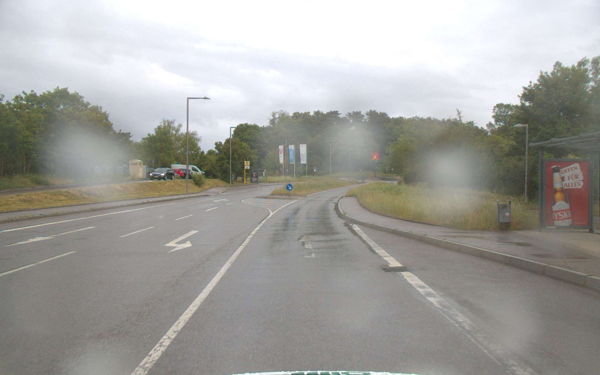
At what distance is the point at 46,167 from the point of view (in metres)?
46.1

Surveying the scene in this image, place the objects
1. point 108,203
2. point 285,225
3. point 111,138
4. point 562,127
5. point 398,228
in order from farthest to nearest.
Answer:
point 111,138, point 285,225, point 562,127, point 108,203, point 398,228

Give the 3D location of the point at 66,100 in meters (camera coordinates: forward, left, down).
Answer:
(59.88, 28.32, -9.47)

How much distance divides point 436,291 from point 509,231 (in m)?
7.74

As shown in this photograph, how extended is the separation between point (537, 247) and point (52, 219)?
16013 mm

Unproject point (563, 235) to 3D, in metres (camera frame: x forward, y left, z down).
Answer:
(12.86, -6.60, 1.25)

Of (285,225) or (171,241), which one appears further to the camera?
(285,225)

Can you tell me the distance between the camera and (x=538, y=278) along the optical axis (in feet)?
27.0

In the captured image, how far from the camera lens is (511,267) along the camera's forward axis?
9271 millimetres

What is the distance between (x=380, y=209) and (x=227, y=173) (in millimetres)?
53933

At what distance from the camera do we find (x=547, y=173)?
1417 centimetres

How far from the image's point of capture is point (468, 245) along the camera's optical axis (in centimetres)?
1149

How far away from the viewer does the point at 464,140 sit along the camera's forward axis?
51.2 metres

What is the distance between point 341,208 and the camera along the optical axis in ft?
91.8

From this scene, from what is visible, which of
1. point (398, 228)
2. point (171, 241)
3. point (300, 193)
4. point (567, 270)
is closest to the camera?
point (567, 270)

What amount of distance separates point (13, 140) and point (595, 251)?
35.9m

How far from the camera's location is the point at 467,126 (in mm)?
51517

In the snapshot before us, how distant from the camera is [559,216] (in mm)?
14153

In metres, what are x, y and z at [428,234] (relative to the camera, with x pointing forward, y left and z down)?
(14.05, -3.43, 1.33)

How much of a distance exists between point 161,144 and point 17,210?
173ft

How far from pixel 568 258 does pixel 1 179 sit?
128 ft

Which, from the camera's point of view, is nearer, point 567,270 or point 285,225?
point 567,270

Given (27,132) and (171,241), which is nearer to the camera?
(171,241)
